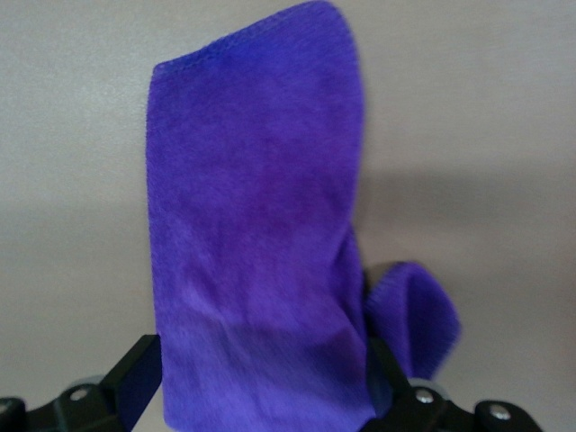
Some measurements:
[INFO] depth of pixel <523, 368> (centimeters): 19
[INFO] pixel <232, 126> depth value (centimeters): 17
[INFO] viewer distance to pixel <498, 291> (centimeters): 18
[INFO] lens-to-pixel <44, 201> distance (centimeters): 18
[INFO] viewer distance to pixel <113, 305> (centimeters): 20
